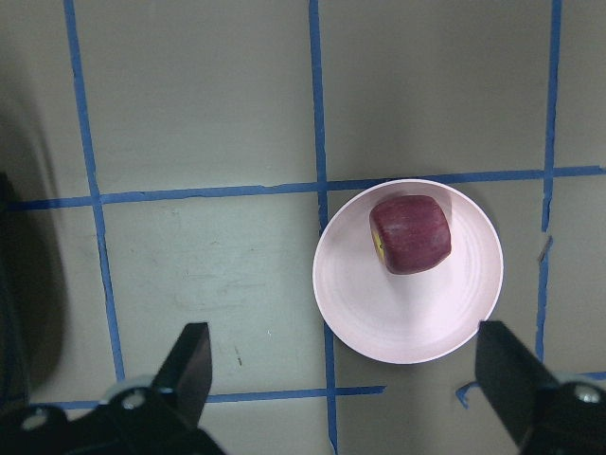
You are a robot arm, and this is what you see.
remaining gripper advance to the wide pink plate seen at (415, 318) (meters):
0.31
side shift to align with the wide pink plate (meters):
right 0.10
